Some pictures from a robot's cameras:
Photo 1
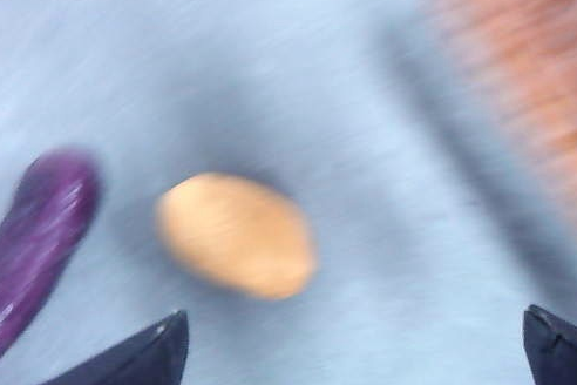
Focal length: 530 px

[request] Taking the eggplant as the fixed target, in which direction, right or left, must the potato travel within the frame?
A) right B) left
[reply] B)
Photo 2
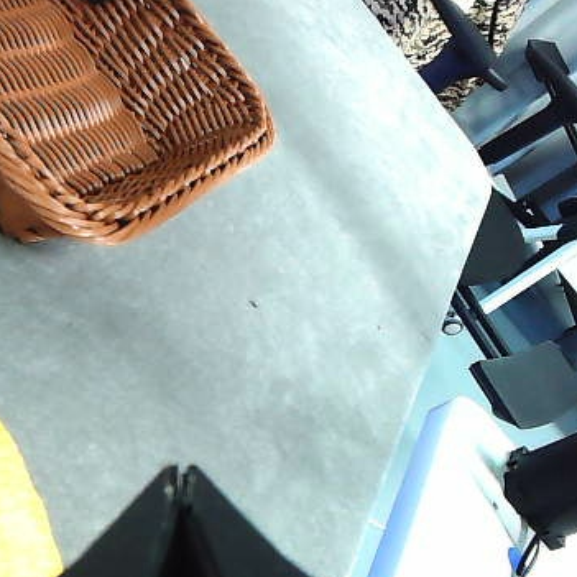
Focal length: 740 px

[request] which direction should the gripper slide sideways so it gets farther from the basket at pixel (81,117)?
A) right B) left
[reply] A)
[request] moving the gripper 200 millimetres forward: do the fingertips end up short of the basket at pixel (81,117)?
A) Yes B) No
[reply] A)
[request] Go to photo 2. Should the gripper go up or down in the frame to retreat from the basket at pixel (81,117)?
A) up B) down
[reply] B)
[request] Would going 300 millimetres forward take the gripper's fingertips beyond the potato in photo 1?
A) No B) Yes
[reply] B)
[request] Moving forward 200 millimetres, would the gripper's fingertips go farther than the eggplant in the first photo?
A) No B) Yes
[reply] B)
